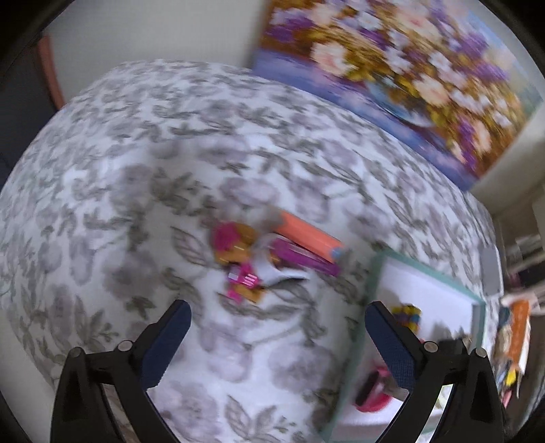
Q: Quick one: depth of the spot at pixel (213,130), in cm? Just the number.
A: 26.5
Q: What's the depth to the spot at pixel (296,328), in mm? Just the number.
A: 195
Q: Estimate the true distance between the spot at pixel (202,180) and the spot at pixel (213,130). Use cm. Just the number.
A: 9.4
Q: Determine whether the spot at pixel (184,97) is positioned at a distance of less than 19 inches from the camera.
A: Yes
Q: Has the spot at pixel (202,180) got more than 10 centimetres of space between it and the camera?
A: Yes
